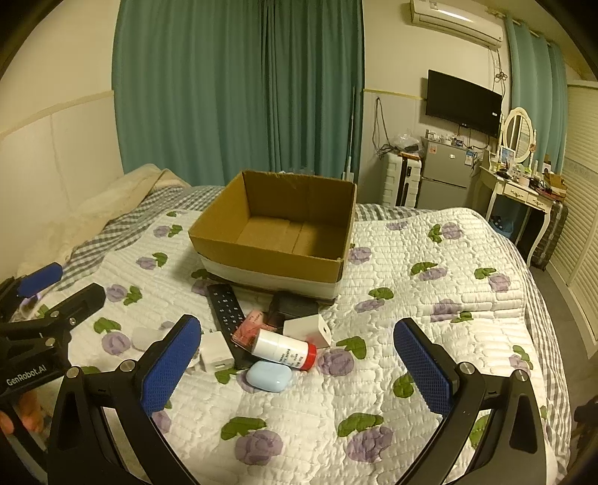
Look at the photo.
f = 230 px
measured depth of the spot at pixel <274, 178> = 40.9 cm
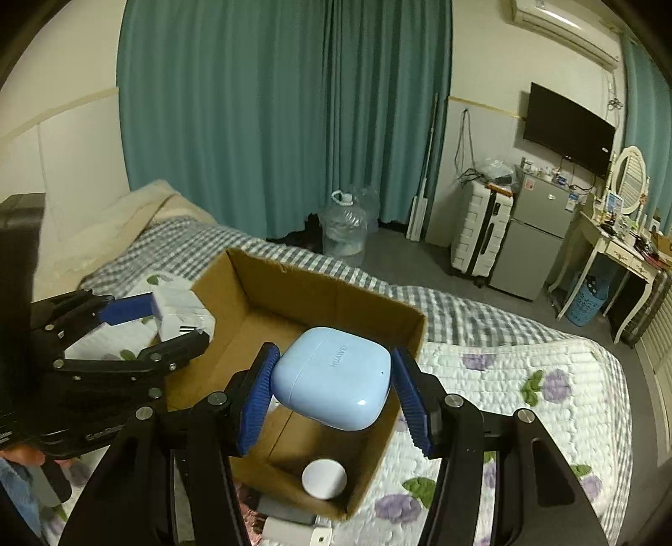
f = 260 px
measured depth of the spot at pixel <301, 394> = 9.3 cm
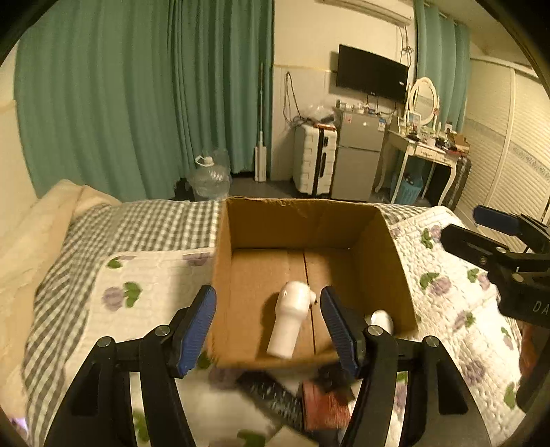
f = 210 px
measured depth of the spot at pixel <256, 71> = 149.2 cm
